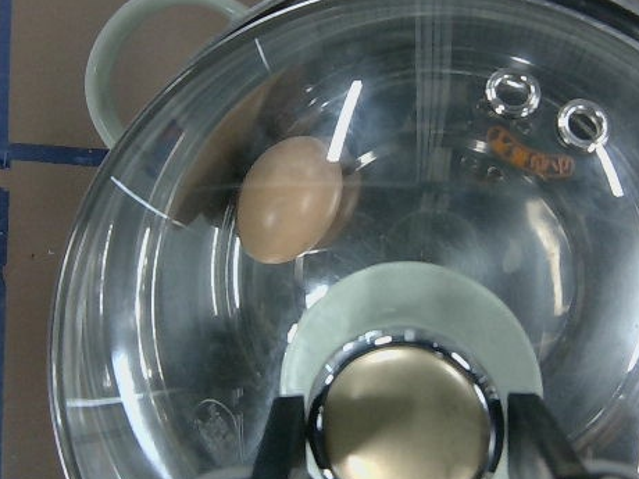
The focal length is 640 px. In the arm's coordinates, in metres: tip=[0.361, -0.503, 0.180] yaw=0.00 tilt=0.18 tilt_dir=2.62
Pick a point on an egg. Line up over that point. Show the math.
Egg: at (291, 190)
Going straight down, the gripper lands at: (406, 434)
Offset right in the picture ≈ -0.056 m
Offset up in the picture ≈ 0.062 m
Picture right, in the arm's axes = (cos(yaw), sin(yaw)) = (cos(0.00), sin(0.00)) = (1.000, 0.000)
Picture up, in the arm's axes = (-sin(yaw), cos(yaw)) = (0.000, 1.000)
Move = offset right × picture right + offset up × picture up = -0.056 × (1.000, 0.000) + 0.062 × (0.000, 1.000) = (-0.056, 0.062) m
Goal = tip + move = (0.361, -0.503) + (-0.056, 0.062) = (0.305, -0.441) m
Length of the move = √((-0.056)² + 0.062²) = 0.084 m
Lined up to begin with (within 0.02 m)? 0.084 ≥ 0.02, so no
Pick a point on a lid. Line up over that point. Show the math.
Lid: at (498, 124)
Going straight down, the gripper lands at: (406, 434)
Offset right in the picture ≈ 0.029 m
Offset up in the picture ≈ 0.088 m
Picture right, in the arm's axes = (cos(yaw), sin(yaw)) = (cos(0.00), sin(0.00)) = (1.000, 0.000)
Picture up, in the arm's axes = (-sin(yaw), cos(yaw)) = (0.000, 1.000)
Move = offset right × picture right + offset up × picture up = 0.029 × (1.000, 0.000) + 0.088 × (0.000, 1.000) = (0.029, 0.088) m
Goal = tip + move = (0.361, -0.503) + (0.029, 0.088) = (0.390, -0.415) m
Length of the move = √(0.029² + 0.088²) = 0.093 m
Lined up to begin with (within 0.02 m)? 0.093 ≥ 0.02, so no
